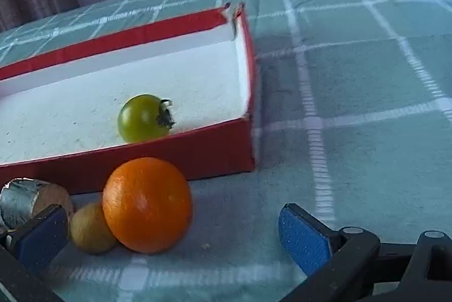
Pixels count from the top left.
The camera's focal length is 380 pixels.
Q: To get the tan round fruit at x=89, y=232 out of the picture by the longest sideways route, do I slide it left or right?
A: right
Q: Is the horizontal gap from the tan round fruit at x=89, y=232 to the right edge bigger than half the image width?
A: yes
